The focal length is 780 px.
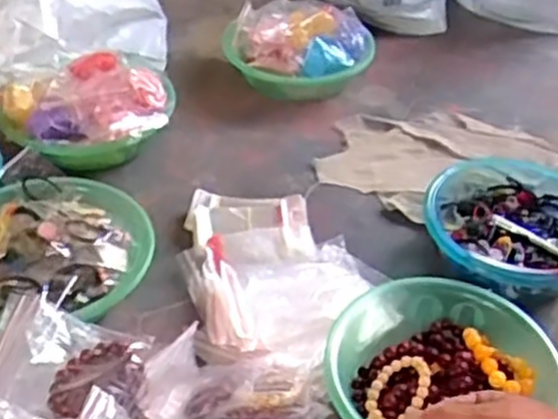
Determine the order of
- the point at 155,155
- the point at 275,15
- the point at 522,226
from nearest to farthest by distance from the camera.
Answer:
the point at 522,226, the point at 155,155, the point at 275,15

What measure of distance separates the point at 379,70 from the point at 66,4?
20.41 inches

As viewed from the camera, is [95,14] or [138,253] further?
[95,14]

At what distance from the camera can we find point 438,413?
0.502 meters

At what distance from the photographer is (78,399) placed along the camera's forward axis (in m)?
0.743

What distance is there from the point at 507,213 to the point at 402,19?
0.582 m

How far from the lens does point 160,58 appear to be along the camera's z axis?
1.357 meters

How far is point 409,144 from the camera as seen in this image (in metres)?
1.195

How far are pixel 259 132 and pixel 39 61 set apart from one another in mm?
339

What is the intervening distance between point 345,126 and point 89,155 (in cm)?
39.1

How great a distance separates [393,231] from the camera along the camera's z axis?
1051 millimetres

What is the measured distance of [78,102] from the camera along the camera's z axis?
1082mm

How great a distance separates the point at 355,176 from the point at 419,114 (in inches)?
7.72

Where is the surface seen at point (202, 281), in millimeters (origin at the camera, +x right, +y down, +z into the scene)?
(-90, 85, 935)

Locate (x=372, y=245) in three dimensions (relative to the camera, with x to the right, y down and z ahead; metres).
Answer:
(0.121, 0.046, 1.018)

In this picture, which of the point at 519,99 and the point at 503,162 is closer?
the point at 503,162

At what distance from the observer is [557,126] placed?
1.241 metres

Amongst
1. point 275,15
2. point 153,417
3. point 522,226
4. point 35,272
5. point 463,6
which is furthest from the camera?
point 463,6

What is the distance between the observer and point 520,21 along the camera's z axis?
147.2 cm

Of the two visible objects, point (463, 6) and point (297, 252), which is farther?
point (463, 6)

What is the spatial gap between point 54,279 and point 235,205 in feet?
0.866

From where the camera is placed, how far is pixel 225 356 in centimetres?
84.0

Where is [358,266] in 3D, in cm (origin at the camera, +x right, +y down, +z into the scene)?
(9.8, 7.0, 96.8)
